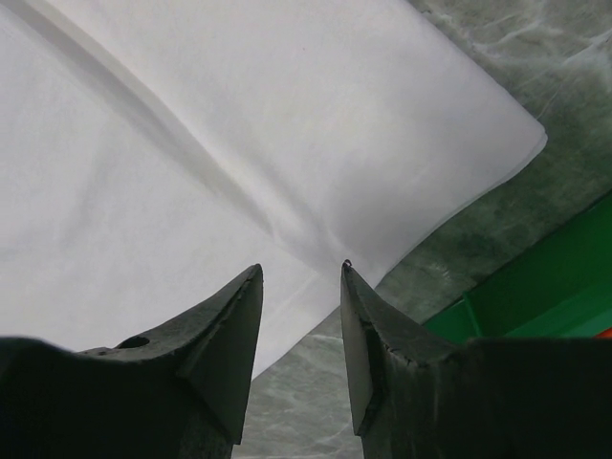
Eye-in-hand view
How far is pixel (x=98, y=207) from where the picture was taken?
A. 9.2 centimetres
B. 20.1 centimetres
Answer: B. 20.1 centimetres
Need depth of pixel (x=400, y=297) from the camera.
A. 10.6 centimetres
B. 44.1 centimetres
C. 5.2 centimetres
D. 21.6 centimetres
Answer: D. 21.6 centimetres
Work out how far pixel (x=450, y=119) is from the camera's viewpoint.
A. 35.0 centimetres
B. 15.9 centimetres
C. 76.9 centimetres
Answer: B. 15.9 centimetres
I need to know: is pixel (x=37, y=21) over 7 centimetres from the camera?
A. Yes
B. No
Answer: A. Yes
